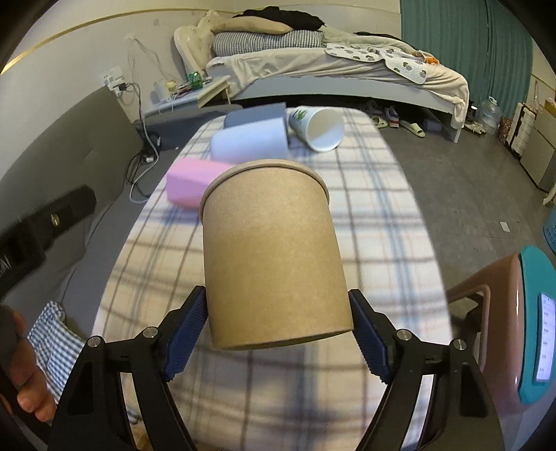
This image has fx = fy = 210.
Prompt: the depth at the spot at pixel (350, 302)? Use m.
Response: about 0.101 m

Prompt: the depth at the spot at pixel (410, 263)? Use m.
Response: about 0.187 m

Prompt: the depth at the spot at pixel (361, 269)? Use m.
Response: about 0.192 m

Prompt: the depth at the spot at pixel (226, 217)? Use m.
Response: about 0.103 m

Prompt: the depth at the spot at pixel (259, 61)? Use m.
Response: about 1.119 m

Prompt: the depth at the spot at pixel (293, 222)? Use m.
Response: about 0.098 m

